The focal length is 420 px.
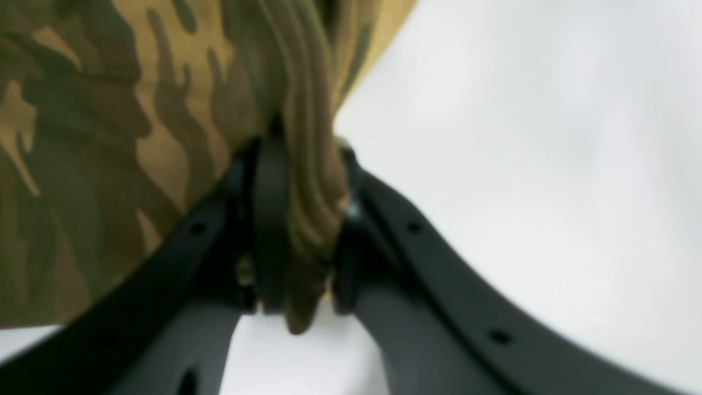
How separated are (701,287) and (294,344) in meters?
0.102

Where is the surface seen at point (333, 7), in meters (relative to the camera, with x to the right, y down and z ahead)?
(-0.004, -0.046, 0.100)

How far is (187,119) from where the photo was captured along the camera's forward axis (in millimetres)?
112

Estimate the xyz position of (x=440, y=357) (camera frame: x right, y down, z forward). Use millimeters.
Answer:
(13, 24, 65)

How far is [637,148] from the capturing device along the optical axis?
0.112 metres

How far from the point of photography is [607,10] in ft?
0.371

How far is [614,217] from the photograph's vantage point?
0.112m

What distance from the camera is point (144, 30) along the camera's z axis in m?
0.110

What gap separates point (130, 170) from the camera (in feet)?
0.369

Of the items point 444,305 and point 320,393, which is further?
point 320,393

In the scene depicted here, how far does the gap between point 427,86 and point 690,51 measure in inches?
2.47

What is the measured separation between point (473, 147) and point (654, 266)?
0.051m

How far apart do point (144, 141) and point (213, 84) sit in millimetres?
25

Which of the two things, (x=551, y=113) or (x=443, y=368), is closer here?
(x=443, y=368)

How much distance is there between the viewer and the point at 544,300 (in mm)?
112

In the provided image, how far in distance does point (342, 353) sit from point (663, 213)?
0.088 meters

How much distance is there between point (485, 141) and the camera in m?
0.116

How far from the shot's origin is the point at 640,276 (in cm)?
11.1

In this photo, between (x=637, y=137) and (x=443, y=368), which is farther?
(x=637, y=137)

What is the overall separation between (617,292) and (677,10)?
0.234ft

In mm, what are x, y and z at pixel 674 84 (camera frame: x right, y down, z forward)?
(79, -28, 111)
